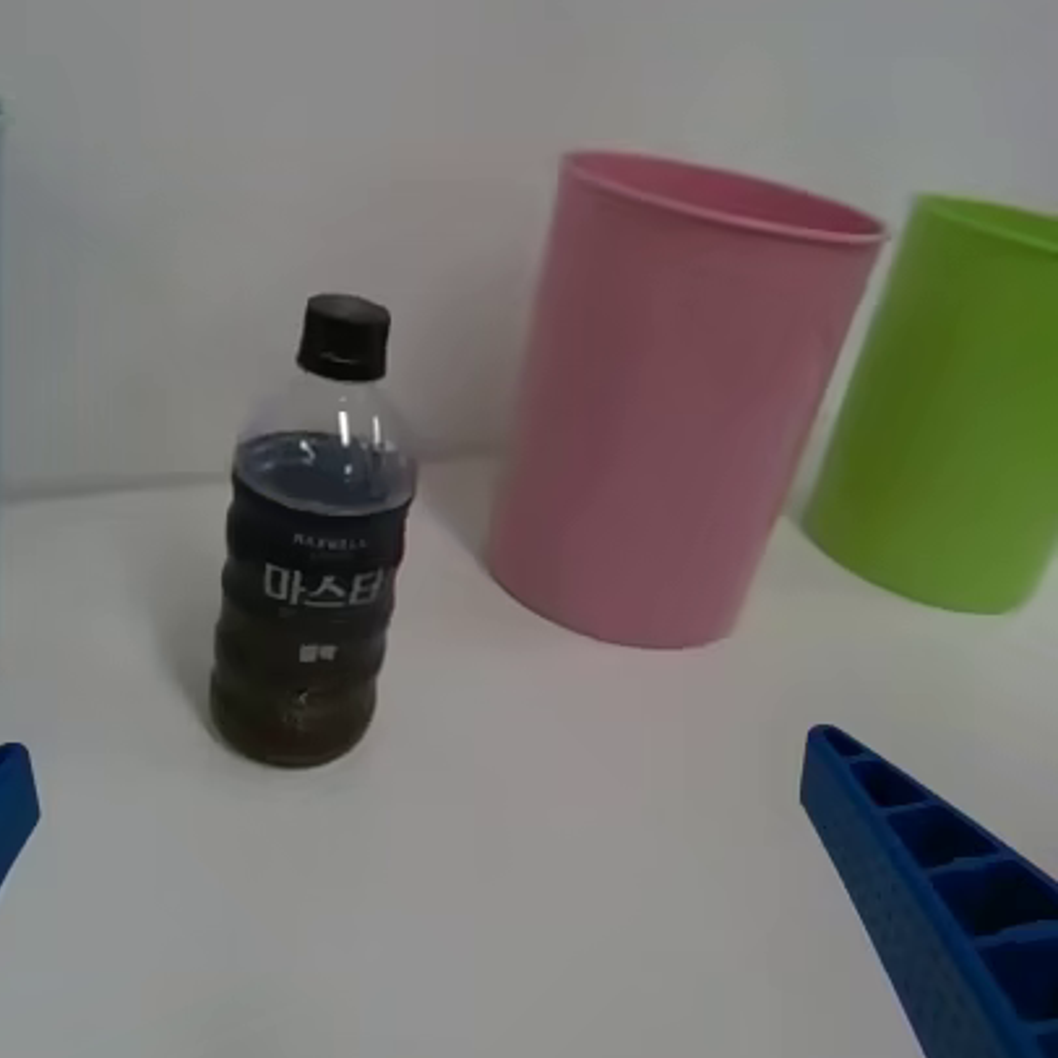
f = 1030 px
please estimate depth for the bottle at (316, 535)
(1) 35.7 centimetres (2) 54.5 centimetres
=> 1
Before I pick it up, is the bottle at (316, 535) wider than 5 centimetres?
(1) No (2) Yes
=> 2
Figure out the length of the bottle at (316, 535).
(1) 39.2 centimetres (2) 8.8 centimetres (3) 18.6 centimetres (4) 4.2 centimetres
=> 3
